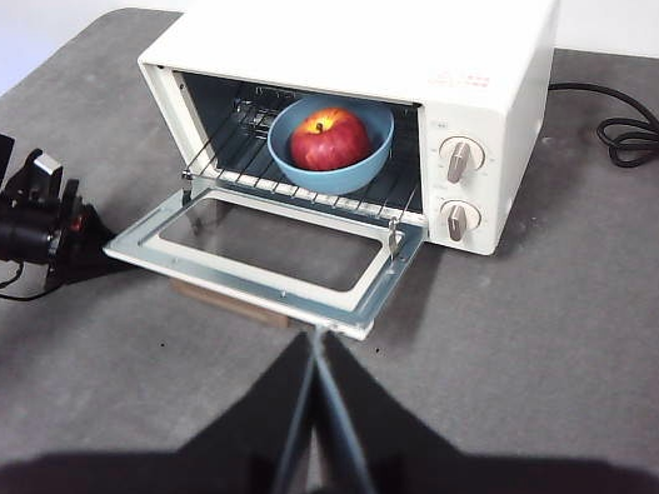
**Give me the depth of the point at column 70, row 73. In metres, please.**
0.952

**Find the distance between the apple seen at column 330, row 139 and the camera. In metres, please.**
0.528

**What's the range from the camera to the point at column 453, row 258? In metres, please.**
0.593

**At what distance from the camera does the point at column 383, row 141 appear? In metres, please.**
0.540

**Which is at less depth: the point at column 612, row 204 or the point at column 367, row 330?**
point at column 367, row 330

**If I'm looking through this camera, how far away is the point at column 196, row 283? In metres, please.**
0.535

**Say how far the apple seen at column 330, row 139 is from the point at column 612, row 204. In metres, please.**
0.315

